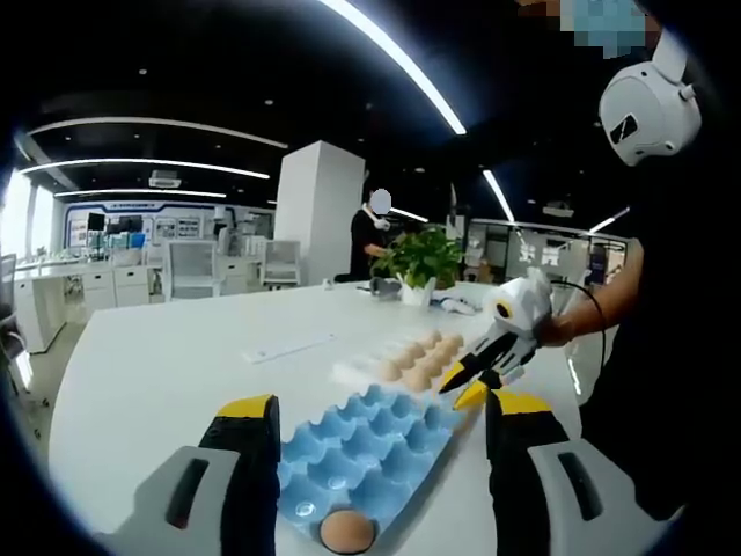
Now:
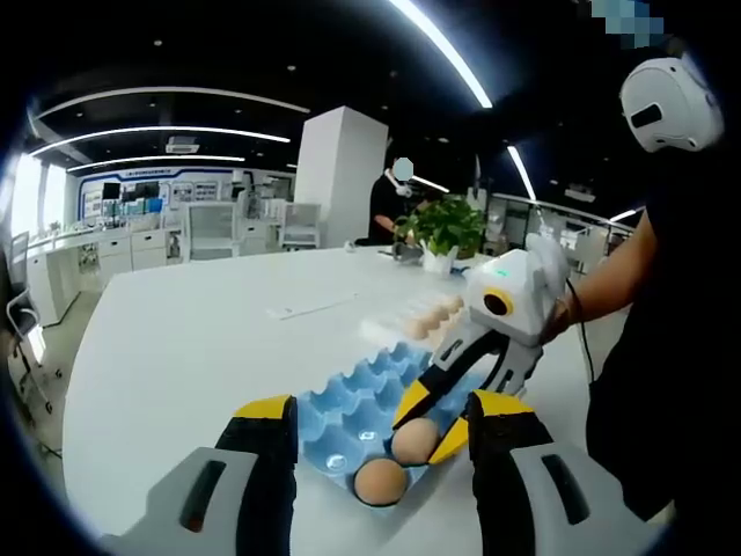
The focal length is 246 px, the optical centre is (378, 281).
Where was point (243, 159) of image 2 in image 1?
[224, 195]
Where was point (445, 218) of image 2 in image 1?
[420, 250]
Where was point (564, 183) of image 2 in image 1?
[542, 202]
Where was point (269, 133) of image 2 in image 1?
[248, 169]
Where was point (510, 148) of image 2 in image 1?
[485, 173]
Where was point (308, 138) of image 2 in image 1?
[286, 174]
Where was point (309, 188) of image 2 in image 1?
[289, 224]
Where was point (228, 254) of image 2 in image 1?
[209, 292]
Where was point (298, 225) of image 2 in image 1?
[278, 262]
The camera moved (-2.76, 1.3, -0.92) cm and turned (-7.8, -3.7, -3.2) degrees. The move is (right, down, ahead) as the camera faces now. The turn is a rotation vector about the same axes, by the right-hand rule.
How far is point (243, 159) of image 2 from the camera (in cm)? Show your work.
Match in image 1: (224, 195)
Lens distortion: too large to triangulate
Depth ≈ 558.7 cm
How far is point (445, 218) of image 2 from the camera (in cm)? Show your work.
Match in image 1: (420, 250)
Lens distortion: small
Corrected for the turn = (420, 250) rotated by (7.8, 3.7, 3.2) degrees = (441, 217)
Shift in x = 441 − 445 = -4 px, too small to triangulate
Depth ≈ 92.5 cm
